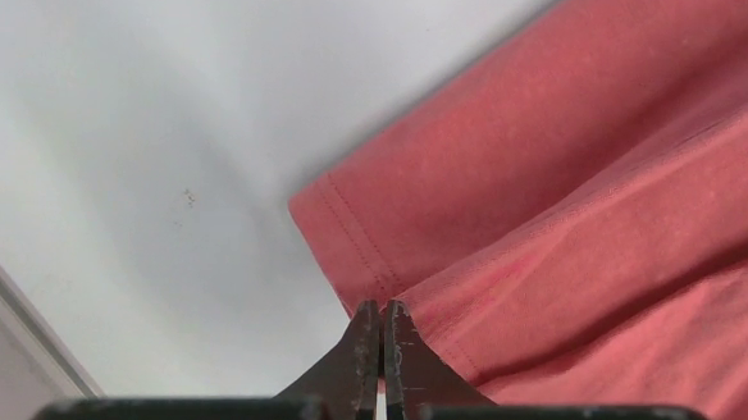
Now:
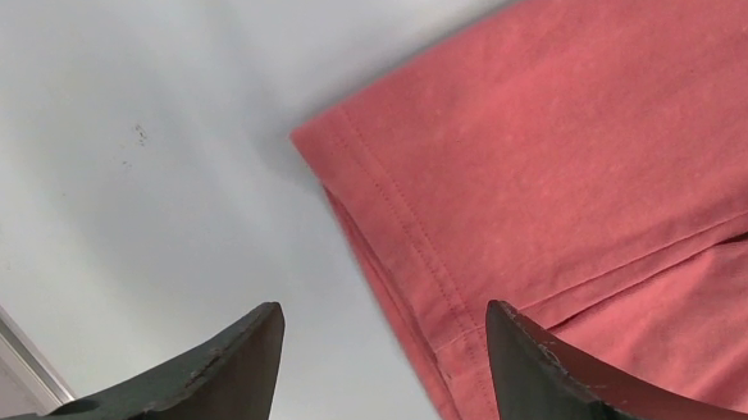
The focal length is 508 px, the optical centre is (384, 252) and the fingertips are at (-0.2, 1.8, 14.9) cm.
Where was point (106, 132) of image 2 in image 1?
[160, 196]
